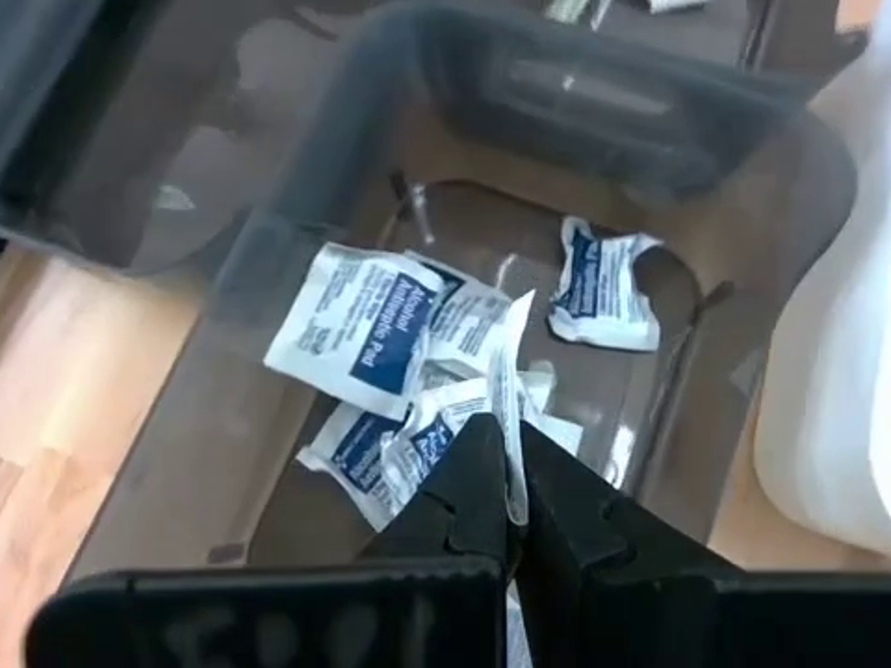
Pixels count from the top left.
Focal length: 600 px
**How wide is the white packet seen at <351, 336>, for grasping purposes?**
roughly 1.7 inches

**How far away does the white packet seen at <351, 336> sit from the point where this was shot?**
roughly 7.3 inches

